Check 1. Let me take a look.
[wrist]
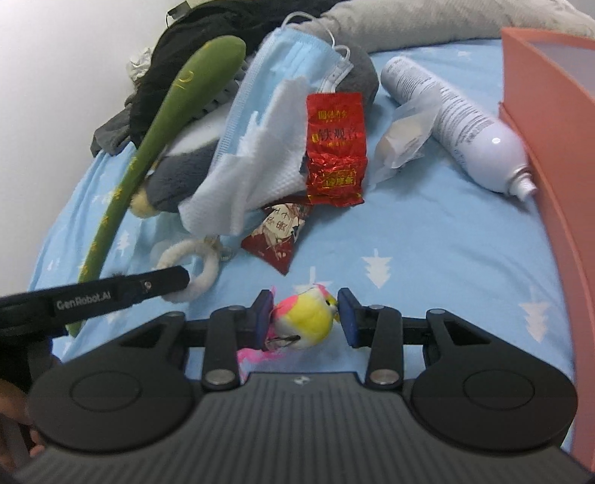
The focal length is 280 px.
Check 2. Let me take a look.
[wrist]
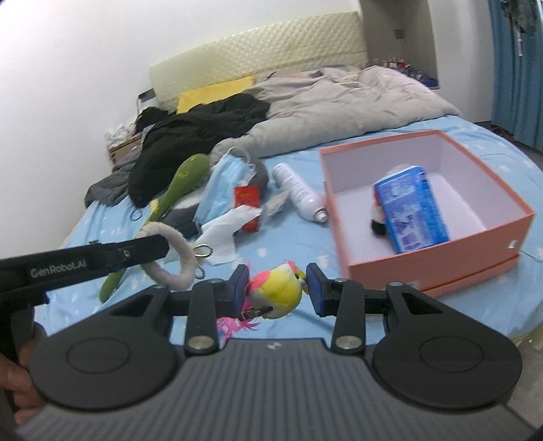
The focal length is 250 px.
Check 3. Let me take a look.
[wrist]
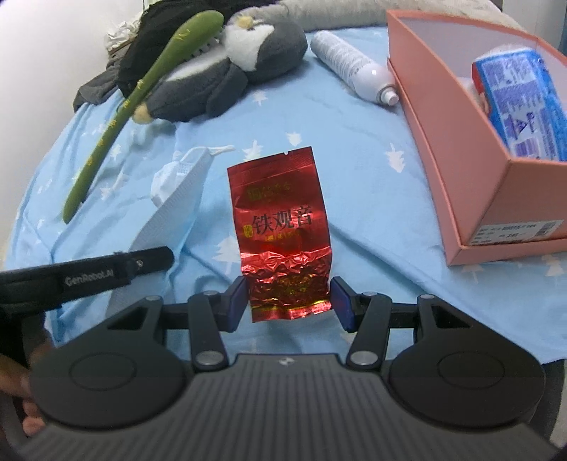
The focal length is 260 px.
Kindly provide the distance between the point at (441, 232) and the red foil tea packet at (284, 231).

about 15.7 cm

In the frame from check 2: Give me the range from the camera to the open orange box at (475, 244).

about 24.8 cm

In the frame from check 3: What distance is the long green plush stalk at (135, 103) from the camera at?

about 33.9 cm

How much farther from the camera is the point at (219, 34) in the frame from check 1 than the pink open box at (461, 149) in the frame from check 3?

23.2 cm

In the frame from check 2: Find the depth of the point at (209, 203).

about 57.2 cm

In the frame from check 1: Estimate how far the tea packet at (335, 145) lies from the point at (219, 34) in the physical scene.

about 36.9 cm

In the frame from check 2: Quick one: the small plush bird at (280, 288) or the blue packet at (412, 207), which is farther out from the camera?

the blue packet

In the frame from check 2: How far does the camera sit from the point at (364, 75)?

about 121.6 cm

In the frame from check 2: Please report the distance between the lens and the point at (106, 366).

about 3.9 cm

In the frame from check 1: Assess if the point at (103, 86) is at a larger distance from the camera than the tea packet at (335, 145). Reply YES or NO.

YES

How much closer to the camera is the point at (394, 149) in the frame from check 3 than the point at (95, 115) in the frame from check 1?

92.6 cm

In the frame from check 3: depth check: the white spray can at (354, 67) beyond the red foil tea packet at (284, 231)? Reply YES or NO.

YES

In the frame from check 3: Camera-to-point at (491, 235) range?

about 14.8 cm

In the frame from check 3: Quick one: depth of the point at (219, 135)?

about 35.7 cm

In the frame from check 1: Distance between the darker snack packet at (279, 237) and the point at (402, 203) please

about 11.1 cm

